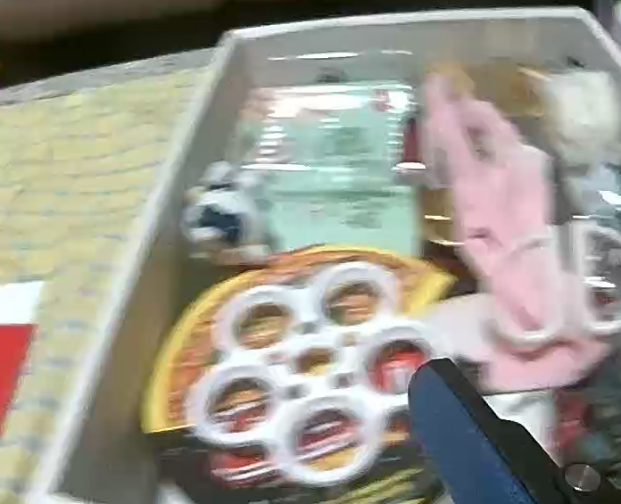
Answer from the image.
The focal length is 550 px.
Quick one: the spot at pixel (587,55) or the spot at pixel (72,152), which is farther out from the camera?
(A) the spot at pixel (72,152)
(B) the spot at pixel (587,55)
A
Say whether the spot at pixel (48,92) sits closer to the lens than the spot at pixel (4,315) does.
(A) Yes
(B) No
B
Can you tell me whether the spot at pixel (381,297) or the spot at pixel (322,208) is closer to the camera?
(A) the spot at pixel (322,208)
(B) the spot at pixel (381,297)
B
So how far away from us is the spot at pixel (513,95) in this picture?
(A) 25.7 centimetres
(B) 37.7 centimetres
B
